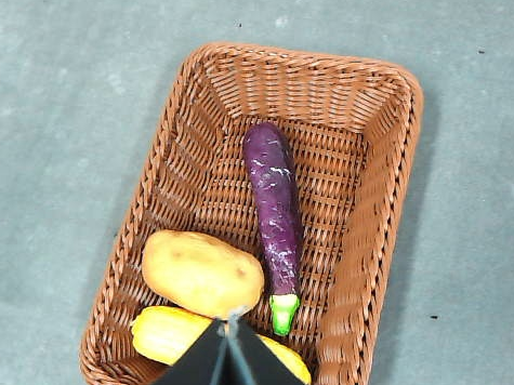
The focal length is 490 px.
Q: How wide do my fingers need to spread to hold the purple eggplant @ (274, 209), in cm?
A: Looks like 3.2 cm.
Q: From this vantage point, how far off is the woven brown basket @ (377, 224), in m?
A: Its depth is about 0.347 m.
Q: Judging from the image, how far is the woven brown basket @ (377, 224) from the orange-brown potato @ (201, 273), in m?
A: My estimate is 0.129 m.
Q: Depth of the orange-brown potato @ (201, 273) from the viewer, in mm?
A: It's about 342 mm away.
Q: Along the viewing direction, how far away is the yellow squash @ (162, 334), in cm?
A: Around 34.8 cm.
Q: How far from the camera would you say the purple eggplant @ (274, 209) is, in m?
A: Close to 0.371 m.
